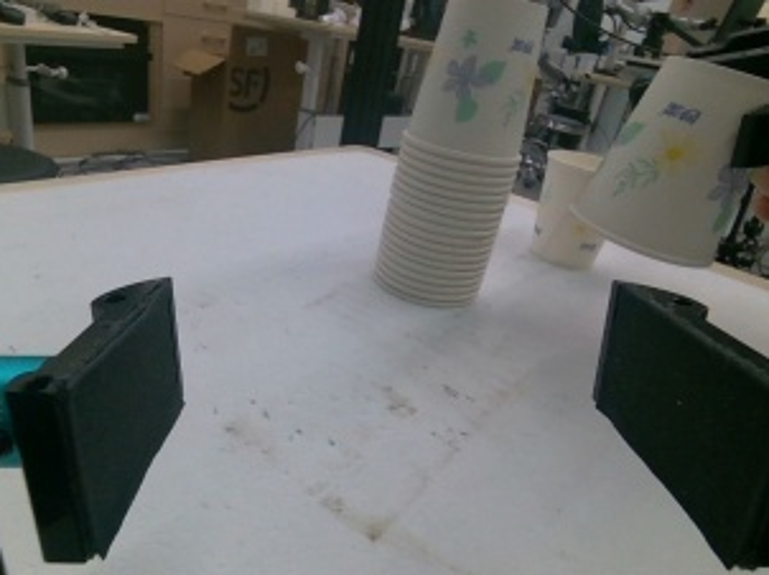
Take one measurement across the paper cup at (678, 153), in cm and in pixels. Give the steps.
Physical span ≈ 5.8 cm
Edge pixels: (622, 128), (744, 184)
Apparent span = √((744 - 622)² + (184 - 128)²) = 134 px
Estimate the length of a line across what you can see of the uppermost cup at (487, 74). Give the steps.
Physical span ≈ 5.8 cm
Edge pixels: (429, 61), (533, 85)
Apparent span = √((533 - 429)² + (85 - 61)²) = 107 px
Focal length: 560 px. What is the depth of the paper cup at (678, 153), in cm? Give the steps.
Distance = focal length × physical span / apparent span = 560 × 5.8 / 134 = 24.2 cm
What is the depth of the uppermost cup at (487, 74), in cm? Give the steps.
Distance = focal length × physical span / apparent span = 560 × 5.8 / 107 = 30.4 cm
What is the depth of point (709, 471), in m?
0.064
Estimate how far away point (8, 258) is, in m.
0.315
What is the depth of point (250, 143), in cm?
270.6
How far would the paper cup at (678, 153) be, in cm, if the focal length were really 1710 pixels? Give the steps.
Distance = focal length × physical span / apparent span = 1710 × 5.8 / 134 = 74.0 cm
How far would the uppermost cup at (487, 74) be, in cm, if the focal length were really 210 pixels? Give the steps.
Distance = focal length × physical span / apparent span = 210 × 5.8 / 107 = 11.4 cm
